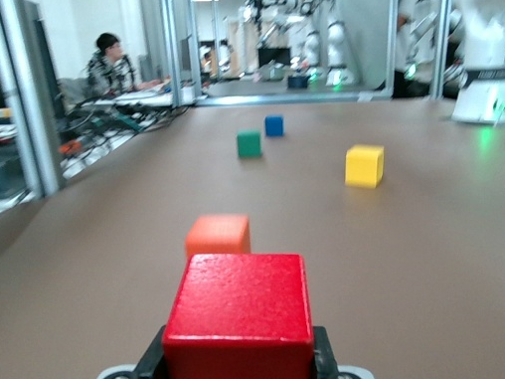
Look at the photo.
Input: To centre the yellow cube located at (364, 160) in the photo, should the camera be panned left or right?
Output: right
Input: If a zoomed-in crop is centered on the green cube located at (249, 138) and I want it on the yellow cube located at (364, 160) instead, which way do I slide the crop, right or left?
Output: right
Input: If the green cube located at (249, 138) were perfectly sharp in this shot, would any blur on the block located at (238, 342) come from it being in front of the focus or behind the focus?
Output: in front of the focus
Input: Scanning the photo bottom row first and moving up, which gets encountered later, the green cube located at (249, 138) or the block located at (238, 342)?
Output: the green cube
